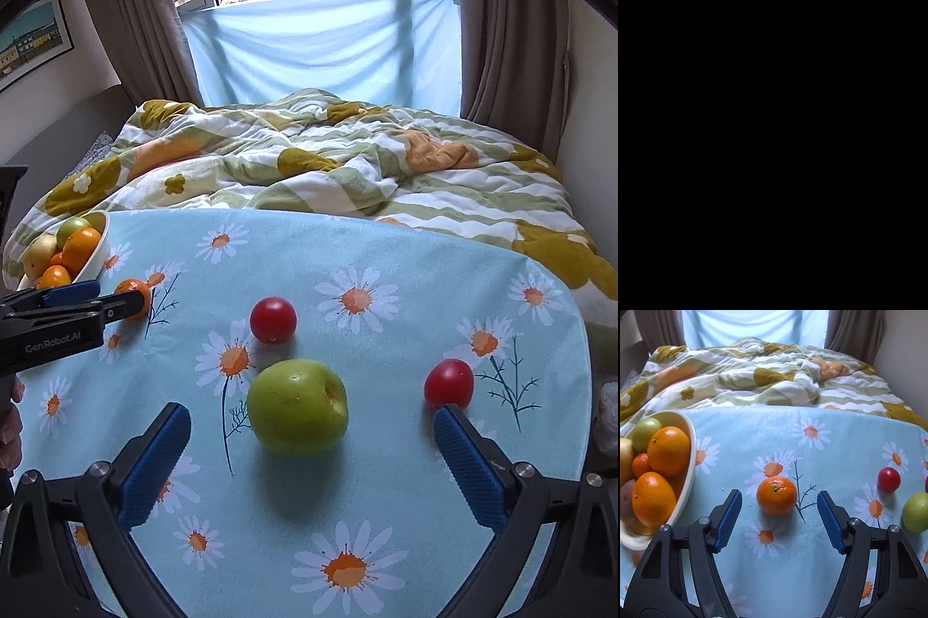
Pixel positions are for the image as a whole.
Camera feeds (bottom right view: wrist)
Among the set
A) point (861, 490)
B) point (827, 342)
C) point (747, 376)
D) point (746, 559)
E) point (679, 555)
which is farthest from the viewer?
point (827, 342)

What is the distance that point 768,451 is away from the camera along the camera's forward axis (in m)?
0.175

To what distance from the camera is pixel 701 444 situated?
7.13 inches

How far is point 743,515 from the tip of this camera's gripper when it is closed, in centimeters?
4.5

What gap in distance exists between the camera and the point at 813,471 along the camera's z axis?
0.162 m

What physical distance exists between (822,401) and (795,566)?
21.27 inches

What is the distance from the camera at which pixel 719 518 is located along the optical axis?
0.080m

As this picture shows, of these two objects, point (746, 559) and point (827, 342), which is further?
point (827, 342)

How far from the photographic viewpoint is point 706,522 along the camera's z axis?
74mm

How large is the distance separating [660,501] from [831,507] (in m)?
0.140

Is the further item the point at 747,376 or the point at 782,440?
the point at 747,376

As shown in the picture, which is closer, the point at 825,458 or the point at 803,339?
the point at 825,458

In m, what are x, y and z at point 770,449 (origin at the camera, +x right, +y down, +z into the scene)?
(-0.004, -0.018, 0.177)

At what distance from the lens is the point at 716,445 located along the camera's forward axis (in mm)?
180

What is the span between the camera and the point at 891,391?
51.5 cm

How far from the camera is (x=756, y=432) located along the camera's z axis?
0.190 meters

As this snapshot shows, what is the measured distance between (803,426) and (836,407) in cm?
33.8

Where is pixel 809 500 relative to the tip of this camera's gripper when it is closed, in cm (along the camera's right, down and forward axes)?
(3.2, 1.2, 1.5)

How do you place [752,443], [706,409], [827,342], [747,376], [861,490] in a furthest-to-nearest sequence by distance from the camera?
[827,342] → [747,376] → [706,409] → [752,443] → [861,490]

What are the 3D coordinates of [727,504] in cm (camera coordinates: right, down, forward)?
(-3.2, 2.8, 9.4)

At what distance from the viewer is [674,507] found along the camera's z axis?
0.113 m

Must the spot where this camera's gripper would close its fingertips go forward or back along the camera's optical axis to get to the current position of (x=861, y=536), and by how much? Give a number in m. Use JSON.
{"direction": "back", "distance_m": 0.074}

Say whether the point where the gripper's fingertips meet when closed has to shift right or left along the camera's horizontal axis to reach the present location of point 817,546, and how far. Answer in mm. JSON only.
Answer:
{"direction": "right", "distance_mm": 37}

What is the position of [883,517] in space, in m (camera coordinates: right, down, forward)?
(0.131, 0.068, 0.131)

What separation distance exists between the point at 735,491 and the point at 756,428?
10.9cm

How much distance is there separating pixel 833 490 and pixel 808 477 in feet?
0.101

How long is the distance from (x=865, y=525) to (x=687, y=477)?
5.68 inches
